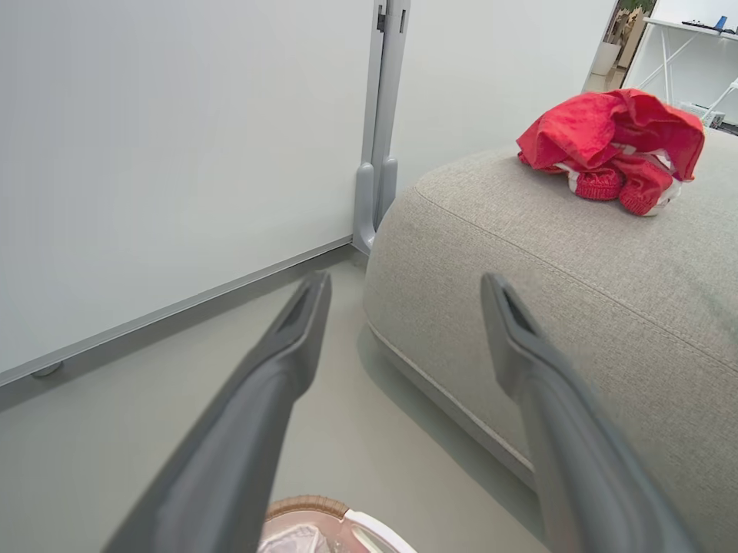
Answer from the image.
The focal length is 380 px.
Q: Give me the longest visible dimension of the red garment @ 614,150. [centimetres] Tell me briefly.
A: The maximum extent of the red garment @ 614,150 is roughly 16.4cm.
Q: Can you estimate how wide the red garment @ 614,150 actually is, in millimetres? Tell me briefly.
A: The true width of the red garment @ 614,150 is 112mm.
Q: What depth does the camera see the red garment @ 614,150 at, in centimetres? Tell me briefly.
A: The red garment @ 614,150 lies at roughly 39.0cm from the camera.
